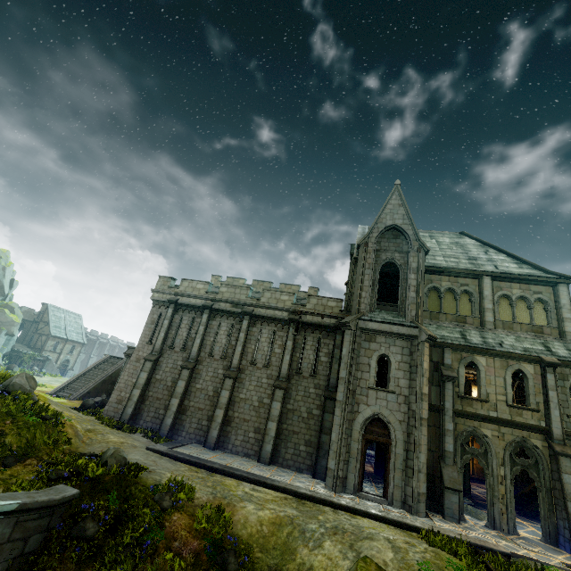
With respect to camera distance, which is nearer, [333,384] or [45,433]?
[45,433]

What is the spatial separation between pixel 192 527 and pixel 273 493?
4258 millimetres

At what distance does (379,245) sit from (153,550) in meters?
18.4

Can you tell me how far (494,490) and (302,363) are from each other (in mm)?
11369

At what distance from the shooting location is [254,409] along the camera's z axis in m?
18.2

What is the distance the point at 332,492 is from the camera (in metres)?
13.8

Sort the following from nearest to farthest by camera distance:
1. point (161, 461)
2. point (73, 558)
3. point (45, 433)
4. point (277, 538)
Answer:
1. point (73, 558)
2. point (277, 538)
3. point (45, 433)
4. point (161, 461)

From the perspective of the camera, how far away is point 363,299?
17609 mm

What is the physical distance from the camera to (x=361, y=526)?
10242mm

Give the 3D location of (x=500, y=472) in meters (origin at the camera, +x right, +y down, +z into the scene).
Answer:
(10.56, 9.20, 14.05)

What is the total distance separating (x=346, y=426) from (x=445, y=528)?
214 inches

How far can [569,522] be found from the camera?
12312mm

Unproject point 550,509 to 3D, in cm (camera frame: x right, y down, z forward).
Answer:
(1223, 1038, 1320)

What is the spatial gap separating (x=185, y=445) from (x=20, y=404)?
27.8ft

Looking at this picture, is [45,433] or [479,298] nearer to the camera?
[45,433]

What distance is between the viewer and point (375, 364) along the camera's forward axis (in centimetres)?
1611

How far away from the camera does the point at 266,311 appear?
20.6m

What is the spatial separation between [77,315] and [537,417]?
79657mm

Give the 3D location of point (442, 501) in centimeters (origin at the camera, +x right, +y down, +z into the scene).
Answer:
(755, 1043, 1376)

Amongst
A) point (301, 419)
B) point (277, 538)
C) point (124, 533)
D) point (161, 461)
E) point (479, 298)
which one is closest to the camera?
point (124, 533)

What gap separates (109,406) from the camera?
19.8 meters

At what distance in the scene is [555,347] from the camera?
16141mm

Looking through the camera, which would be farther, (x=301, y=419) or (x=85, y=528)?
(x=301, y=419)
